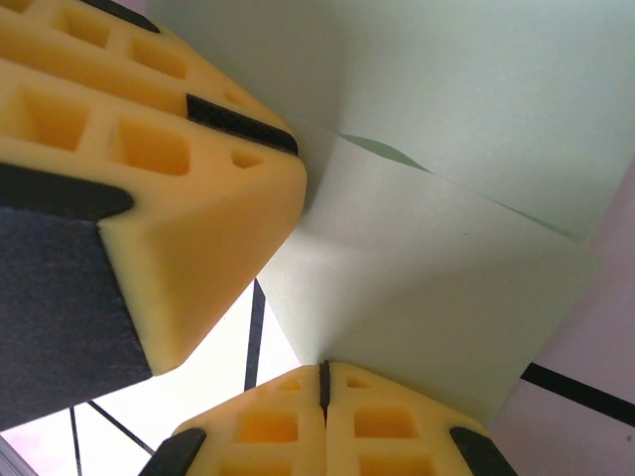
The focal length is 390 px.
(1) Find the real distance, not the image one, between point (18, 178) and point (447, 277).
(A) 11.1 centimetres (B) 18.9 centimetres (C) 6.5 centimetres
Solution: C
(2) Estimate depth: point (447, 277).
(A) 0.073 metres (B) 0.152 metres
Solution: A
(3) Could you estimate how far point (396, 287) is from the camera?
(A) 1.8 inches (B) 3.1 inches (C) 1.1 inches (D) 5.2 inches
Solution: B
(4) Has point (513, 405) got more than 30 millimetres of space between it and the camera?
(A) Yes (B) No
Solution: A
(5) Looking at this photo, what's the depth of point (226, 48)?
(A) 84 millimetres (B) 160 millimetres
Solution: A
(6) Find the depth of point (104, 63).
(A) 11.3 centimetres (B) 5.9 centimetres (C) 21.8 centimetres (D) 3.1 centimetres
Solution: B
